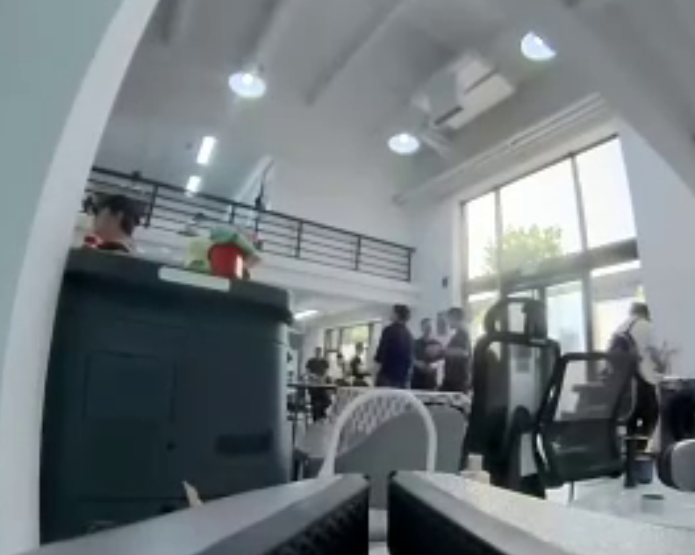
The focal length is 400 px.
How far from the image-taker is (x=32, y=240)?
1.249 ft

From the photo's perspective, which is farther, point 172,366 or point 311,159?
point 311,159

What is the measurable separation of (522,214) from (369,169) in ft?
9.434

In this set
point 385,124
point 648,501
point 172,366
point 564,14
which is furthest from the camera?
point 385,124

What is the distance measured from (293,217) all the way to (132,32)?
20.079 ft

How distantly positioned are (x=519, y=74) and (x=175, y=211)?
5.545m

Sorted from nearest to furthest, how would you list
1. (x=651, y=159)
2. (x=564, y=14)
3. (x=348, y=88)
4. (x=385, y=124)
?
(x=564, y=14), (x=651, y=159), (x=348, y=88), (x=385, y=124)

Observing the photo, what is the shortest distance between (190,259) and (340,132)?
6393mm

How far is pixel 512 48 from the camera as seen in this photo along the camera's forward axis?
4.661 m

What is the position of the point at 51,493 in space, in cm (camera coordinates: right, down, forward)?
(-50.5, 36.2, 54.9)

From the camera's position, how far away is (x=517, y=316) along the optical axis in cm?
146.0

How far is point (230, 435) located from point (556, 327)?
19.158 feet

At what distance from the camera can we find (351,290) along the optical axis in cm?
695.5

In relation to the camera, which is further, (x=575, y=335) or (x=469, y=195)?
(x=469, y=195)

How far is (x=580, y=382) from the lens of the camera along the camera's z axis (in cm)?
160.9

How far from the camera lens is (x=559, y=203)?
5597mm

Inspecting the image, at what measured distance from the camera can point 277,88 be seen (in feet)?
19.714

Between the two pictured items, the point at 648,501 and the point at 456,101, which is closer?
the point at 648,501

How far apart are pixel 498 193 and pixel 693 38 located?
16.725 feet

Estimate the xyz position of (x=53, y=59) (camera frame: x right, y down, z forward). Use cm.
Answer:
(-37.1, -26.7, 40.3)

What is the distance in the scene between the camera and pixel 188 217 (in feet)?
19.948

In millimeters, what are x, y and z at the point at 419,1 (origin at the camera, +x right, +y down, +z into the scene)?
(841, -3452, 4277)

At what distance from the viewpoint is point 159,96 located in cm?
546.5
